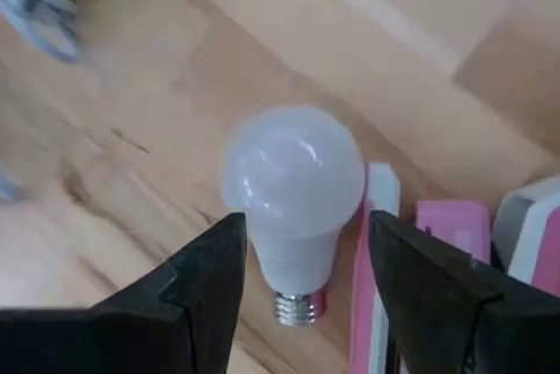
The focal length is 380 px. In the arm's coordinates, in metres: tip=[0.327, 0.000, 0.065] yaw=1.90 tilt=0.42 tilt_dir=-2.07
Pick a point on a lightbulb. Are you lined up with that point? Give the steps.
Lightbulb: at (294, 167)
Where the gripper would land: (326, 217)
Offset right in the picture ≈ -0.011 m
Offset up in the picture ≈ 0.017 m
Picture right, in the arm's axes = (cos(yaw), sin(yaw)) = (cos(1.90), sin(1.90)) = (-0.323, 0.946)
Picture up, in the arm's axes = (-sin(yaw), cos(yaw)) = (-0.946, -0.323)
Move = offset right × picture right + offset up × picture up = -0.011 × (-0.323, 0.946) + 0.017 × (-0.946, -0.323) = (-0.013, -0.016) m
Target = tip + move = (0.327, 0.000) + (-0.013, -0.016) = (0.314, -0.016) m
Distance to move = √((-0.013)² + (-0.016)²) = 0.021 m
Lined up (within 0.02 m)? 0.021 ≥ 0.02, so no
